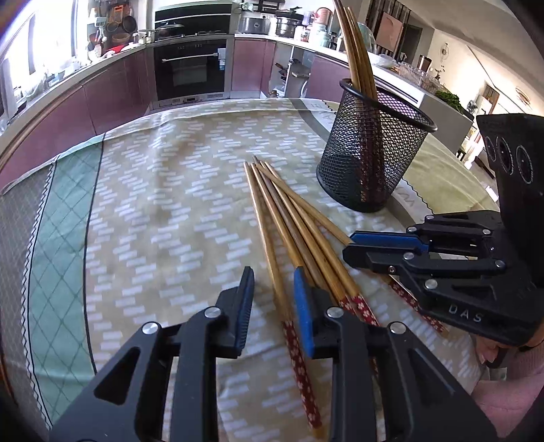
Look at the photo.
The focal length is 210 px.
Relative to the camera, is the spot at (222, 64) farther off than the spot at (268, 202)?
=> yes
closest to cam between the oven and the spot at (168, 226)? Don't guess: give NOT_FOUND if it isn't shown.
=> the spot at (168, 226)
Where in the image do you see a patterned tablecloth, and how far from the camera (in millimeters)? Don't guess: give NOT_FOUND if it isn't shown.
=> (153, 203), 152mm
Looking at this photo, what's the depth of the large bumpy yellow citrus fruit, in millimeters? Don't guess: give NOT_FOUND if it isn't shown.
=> NOT_FOUND
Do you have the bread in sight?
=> no
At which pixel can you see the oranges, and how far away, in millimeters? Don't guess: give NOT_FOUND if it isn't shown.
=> NOT_FOUND
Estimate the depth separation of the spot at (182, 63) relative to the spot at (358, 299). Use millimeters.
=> 1408mm
